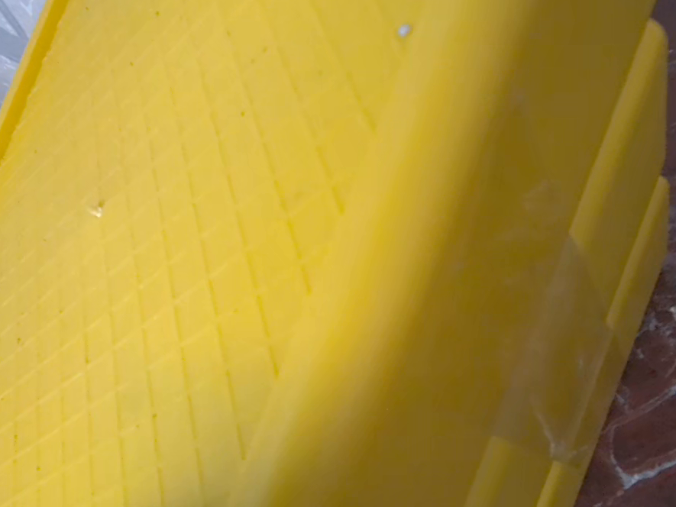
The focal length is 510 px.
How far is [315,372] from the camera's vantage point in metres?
0.076

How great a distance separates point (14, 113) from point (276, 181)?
14.6 centimetres

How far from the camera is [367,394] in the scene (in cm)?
7.8

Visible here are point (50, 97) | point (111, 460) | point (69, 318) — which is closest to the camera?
point (111, 460)

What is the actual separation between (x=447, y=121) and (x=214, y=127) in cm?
5.7

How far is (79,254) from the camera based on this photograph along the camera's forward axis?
0.433ft

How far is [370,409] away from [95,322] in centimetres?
7.5

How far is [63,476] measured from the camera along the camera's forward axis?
0.339ft

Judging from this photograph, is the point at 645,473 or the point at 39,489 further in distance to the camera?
the point at 645,473

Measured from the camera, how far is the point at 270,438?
2.95 inches

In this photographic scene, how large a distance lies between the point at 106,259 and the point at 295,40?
65 millimetres

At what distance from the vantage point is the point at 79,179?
14.7cm

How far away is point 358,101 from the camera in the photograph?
9.7 cm

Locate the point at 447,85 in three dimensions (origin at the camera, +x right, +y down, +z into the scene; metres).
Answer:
(0.015, -0.022, 0.084)

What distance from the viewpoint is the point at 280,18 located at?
0.388 ft

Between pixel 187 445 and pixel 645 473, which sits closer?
pixel 187 445

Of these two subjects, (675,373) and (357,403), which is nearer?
(357,403)

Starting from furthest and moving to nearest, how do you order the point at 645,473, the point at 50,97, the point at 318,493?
the point at 645,473, the point at 50,97, the point at 318,493

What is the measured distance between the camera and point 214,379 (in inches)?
3.63

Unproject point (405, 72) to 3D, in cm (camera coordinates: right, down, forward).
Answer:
(0.9, -2.5, 8.7)

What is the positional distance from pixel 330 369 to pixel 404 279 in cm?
1.7

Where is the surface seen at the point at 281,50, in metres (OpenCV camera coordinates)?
(-0.013, -0.039, 0.114)
